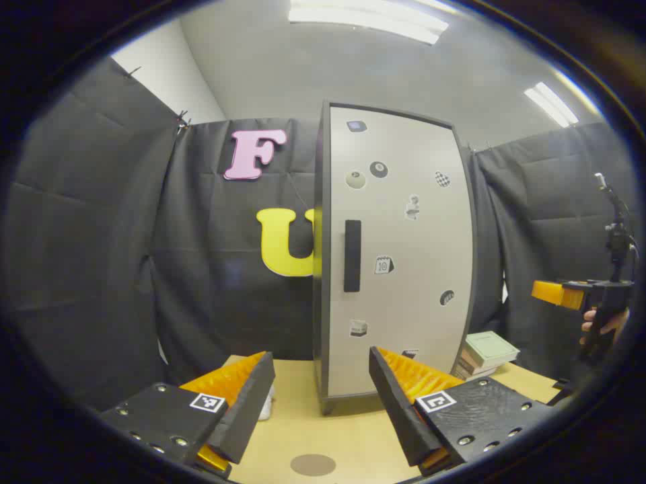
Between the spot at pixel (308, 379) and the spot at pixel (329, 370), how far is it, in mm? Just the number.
322
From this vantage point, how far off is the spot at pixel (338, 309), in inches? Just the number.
15.6
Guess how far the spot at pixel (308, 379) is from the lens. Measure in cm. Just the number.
60.4
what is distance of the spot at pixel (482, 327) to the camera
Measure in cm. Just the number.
81.5
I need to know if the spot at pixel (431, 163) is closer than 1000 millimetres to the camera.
yes
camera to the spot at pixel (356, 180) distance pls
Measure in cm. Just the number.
41.3
